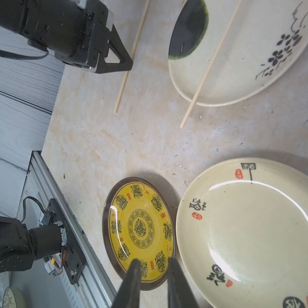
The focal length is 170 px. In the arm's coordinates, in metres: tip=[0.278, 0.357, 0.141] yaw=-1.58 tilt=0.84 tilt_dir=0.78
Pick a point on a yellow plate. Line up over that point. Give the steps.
Yellow plate: pixel (138, 211)
Where the gripper would land: (225, 221)
Error right in the picture ≈ -0.132 m
Error up in the picture ≈ -0.004 m
Picture right, in the arm's axes = (cos(yaw), sin(yaw)) = (cos(-1.58), sin(-1.58)) = (-0.009, -1.000)
Picture up, in the arm's axes = (-sin(yaw), cos(yaw)) = (1.000, -0.009)
Move = error right · picture right + error up · picture up = -0.132 · (-0.009, -1.000) + (-0.004) · (1.000, -0.009) = (-0.003, 0.132) m
Target = tip + move = (0.278, 0.357) + (-0.003, 0.132) = (0.275, 0.489) m
Distance to move = √((-0.003)² + 0.132²) = 0.132 m
Already lined up (within 0.02 m)? 0.132 ≥ 0.02, so no
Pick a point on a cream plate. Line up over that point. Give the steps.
Cream plate: pixel (266, 231)
Where the gripper would land: (225, 221)
Error right in the picture ≈ 0.038 m
Error up in the picture ≈ -0.005 m
Picture right, in the arm's axes = (cos(yaw), sin(yaw)) = (cos(-1.58), sin(-1.58)) = (-0.009, -1.000)
Picture up, in the arm's axes = (-sin(yaw), cos(yaw)) = (1.000, -0.009)
Move = error right · picture right + error up · picture up = 0.038 · (-0.009, -1.000) + (-0.005) · (1.000, -0.009) = (-0.005, -0.038) m
Target = tip + move = (0.278, 0.357) + (-0.005, -0.038) = (0.273, 0.319) m
Distance to move = √((-0.005)² + (-0.038)²) = 0.038 m
Already lined up (within 0.02 m)? 0.038 ≥ 0.02, so no
